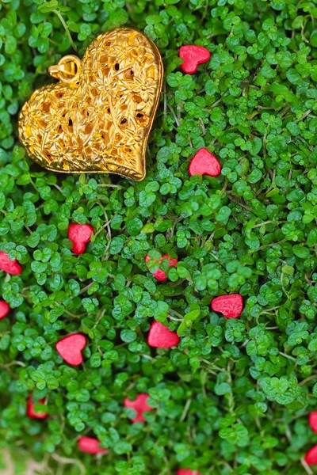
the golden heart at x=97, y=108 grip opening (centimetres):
4.4
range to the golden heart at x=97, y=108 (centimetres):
20.2
